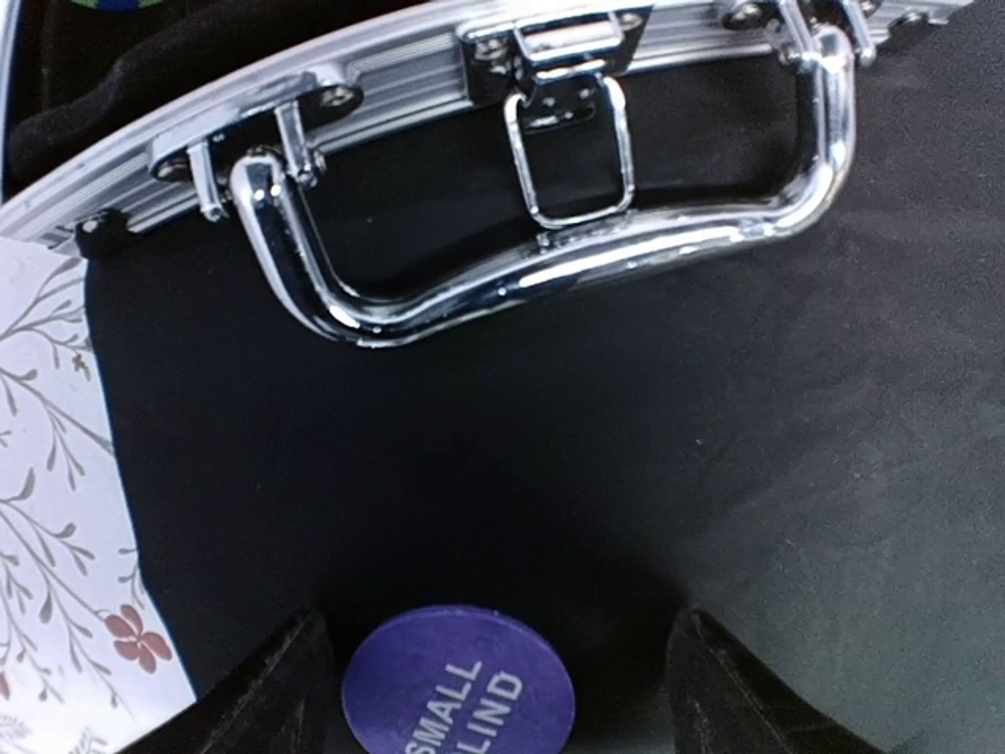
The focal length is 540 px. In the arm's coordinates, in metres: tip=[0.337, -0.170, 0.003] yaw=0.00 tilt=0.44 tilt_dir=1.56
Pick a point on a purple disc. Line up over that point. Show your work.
Purple disc: at (445, 679)
Where the gripper would land: (500, 641)
Error right in the image ≈ -0.011 m
Error up in the image ≈ -0.008 m
Image right, in the arm's axes = (cos(yaw), sin(yaw)) = (cos(0.00), sin(0.00)) = (1.000, 0.000)
Image up, in the arm's axes = (-sin(yaw), cos(yaw)) = (0.000, 1.000)
Move = error right * image right + error up * image up = -0.011 * (1.000, 0.000) + (-0.008) * (0.000, 1.000) = (-0.011, -0.008) m
Target = tip + move = (0.337, -0.170) + (-0.011, -0.008) = (0.326, -0.178) m
Distance to move = sqrt((-0.011)^2 + (-0.008)^2) = 0.014 m
Lined up before moving (within 0.02 m)? 0.014 < 0.02, so yes
